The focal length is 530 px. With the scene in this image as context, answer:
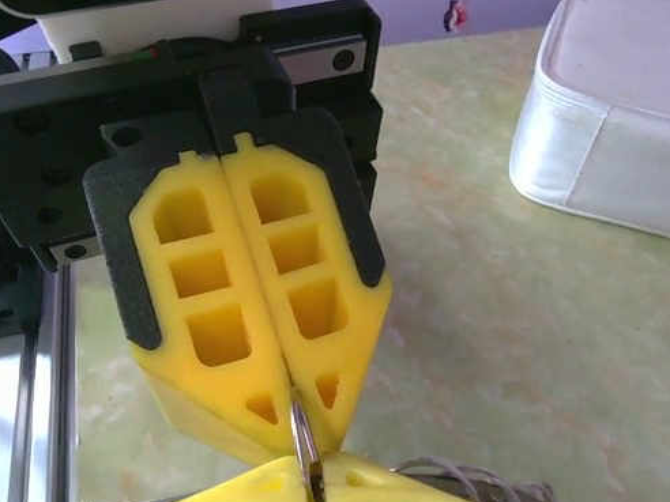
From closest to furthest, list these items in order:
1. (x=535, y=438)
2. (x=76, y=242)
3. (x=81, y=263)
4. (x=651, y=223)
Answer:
(x=76, y=242) < (x=535, y=438) < (x=81, y=263) < (x=651, y=223)

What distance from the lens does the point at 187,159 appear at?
0.105 metres

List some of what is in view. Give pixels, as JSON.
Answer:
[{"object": "keyring", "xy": [301, 431]}]

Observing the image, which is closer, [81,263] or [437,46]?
[81,263]

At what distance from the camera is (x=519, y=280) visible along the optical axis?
36.9 cm

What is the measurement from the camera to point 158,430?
0.906 ft

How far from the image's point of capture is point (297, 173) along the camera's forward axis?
0.353 feet

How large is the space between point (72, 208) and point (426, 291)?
0.266 metres

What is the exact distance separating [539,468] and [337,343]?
22.5cm

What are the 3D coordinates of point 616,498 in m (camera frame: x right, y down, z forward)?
(0.139, 0.123, 0.264)

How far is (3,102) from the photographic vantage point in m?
0.103

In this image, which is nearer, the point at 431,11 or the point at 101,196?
the point at 101,196

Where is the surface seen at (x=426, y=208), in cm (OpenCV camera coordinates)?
(7.1, -3.3, 42.1)

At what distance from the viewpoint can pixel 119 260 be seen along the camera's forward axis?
9.5cm

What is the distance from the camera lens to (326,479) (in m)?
0.078

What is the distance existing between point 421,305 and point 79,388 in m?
0.214

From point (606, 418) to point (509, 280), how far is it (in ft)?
0.351

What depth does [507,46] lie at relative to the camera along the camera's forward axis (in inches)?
25.29
